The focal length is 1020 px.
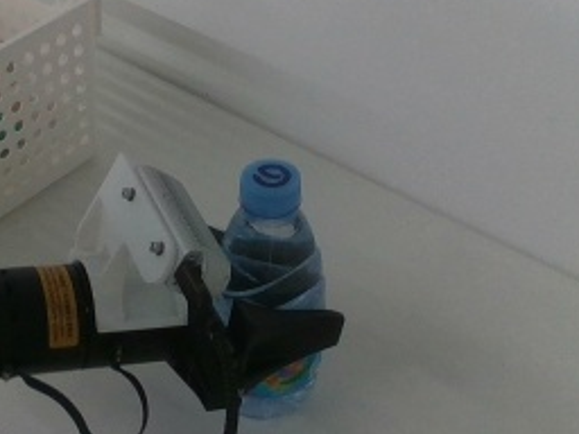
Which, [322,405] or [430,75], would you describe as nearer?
[322,405]

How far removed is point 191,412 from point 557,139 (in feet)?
0.932

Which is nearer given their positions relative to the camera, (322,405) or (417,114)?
(322,405)

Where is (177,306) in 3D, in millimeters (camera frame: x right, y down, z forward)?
(-55, 44, 503)

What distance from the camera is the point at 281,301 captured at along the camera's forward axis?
53.0 cm

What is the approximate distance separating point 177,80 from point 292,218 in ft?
1.251

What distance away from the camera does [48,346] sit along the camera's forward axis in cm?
49.1

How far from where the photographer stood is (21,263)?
71.3 cm

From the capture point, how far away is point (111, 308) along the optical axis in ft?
1.633

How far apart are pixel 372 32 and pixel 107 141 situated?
0.244 m

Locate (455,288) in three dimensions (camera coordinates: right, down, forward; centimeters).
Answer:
(11.5, 5.0, 73.3)

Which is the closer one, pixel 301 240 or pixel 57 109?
pixel 301 240

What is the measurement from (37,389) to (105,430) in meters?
0.050

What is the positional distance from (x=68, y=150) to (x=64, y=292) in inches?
11.14

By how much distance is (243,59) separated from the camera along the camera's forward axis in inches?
31.34

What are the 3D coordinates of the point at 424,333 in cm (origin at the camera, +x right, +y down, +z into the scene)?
(9.0, 7.9, 69.9)

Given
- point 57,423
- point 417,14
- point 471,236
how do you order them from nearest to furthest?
point 57,423, point 417,14, point 471,236

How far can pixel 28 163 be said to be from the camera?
2.368 feet

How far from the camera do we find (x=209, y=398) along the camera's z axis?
52.2cm

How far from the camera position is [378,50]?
70.9 cm

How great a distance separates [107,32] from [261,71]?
177 millimetres

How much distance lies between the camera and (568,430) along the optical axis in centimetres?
64.8

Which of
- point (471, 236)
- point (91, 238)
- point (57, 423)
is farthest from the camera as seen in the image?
point (471, 236)
